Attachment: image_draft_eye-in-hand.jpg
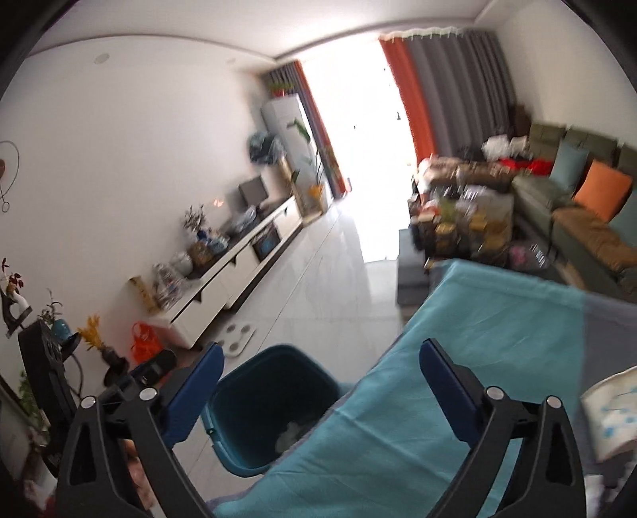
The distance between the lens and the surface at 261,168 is 9 ft.
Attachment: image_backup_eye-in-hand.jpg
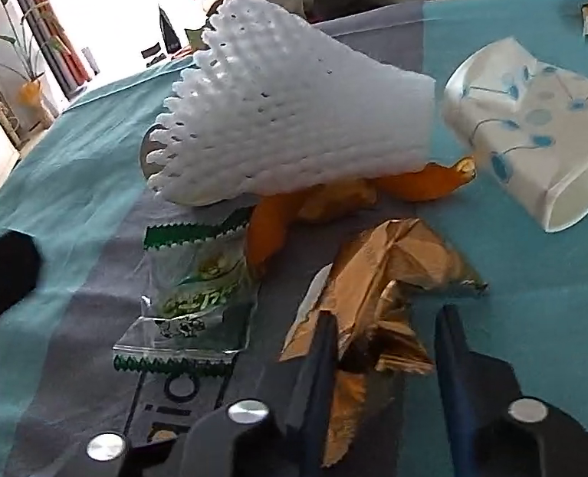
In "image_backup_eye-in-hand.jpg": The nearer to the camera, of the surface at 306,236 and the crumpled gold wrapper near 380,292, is the crumpled gold wrapper near 380,292.
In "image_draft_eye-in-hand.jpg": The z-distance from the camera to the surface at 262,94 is 9 ft.
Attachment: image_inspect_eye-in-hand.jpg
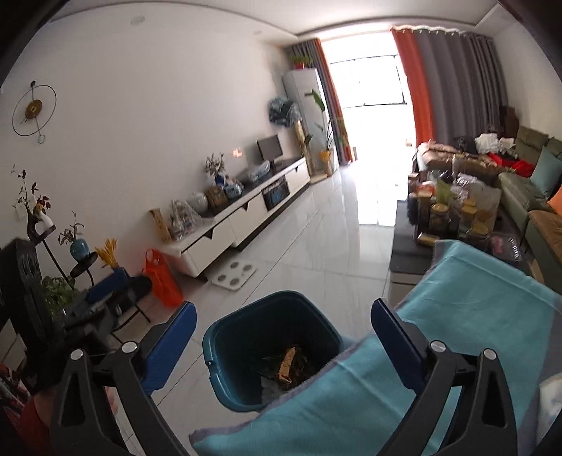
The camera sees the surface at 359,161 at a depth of 11 ft.
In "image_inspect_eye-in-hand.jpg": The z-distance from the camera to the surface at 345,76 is 9 ft.
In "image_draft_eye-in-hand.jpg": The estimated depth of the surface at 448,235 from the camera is 3 ft.
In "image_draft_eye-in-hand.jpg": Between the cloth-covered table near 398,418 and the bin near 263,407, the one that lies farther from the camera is the bin.
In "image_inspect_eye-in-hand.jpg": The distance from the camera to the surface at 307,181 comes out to 9 ft.
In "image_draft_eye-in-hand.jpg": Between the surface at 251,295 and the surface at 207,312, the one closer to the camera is the surface at 207,312.
